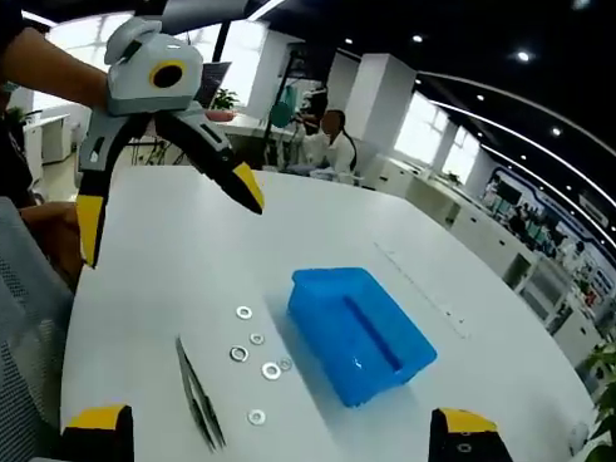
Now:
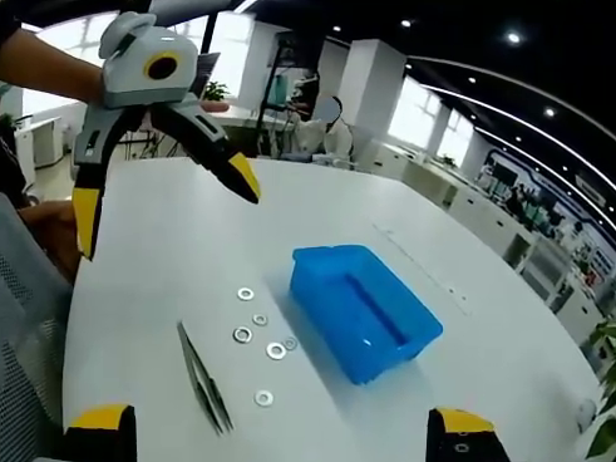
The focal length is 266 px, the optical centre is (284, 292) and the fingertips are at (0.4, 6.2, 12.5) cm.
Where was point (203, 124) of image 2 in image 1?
[208, 134]
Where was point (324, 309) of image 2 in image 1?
[320, 332]
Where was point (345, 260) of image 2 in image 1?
[344, 283]
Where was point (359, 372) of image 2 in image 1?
[352, 395]
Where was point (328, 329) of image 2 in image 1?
[323, 351]
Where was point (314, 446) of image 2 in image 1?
out of view
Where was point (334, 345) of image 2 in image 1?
[328, 368]
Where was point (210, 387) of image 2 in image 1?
[205, 404]
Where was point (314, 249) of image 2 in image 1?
[314, 271]
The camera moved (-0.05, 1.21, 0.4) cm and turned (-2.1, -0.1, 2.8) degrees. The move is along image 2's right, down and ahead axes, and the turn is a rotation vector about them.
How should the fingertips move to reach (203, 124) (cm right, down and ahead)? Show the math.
In image 1: (208, 134)
Lens distortion: too large to triangulate
Depth by eye ≈ 19.5 cm
Right of the camera ≈ -7.2 cm
Down from the camera ≈ -14.9 cm
Offset = (right, down, depth) − fingertips = (-7.2, -14.9, 19.5) − (0.4, 6.2, 12.5) = (-7.6, -21.1, 7.0) cm
If I closed now, would that point be between the fingertips? no
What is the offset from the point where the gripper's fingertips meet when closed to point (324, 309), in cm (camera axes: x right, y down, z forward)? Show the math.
In image 1: (320, 332)
Lens distortion: small
Corrected for the turn = (320, 332) rotated by (2.1, 0.1, -2.8) degrees = (322, 320)
Shift in y = 320 − 309 = 11 px
Pixels from centre = 320 − 292 = 28 px
Depth = (focal length × move down − pixels from centre × move ahead) ÷ shift = (266 × 1.21 − 28 × 0.4) ÷ 11 = (321.86 − 11.2) ÷ 11 = 310.66 ÷ 11 = 28.2 cm
Right of the camera = (x − centre x) × depth ÷ focal length = (324 − 284) × 28.2 ÷ 266 = 4.2 cm
Down from the camera = (y − centre y) × depth ÷ focal length = (309 − 292) × 28.2 ÷ 266 = 1.8 cm
Offset = (right, down, depth) − fingertips = (4.2, 1.8, 28.2) − (0.4, 6.2, 12.5) = (3.8, -4.4, 15.7) cm
If I closed now, would that point be between the fingertips? no
